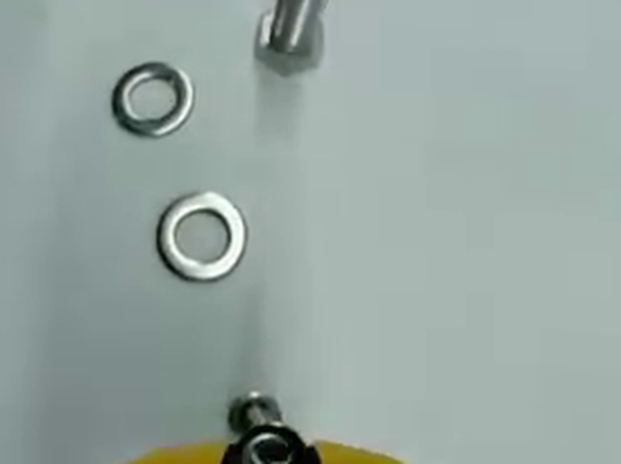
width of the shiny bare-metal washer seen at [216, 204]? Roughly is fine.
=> Around 0.04 meters.
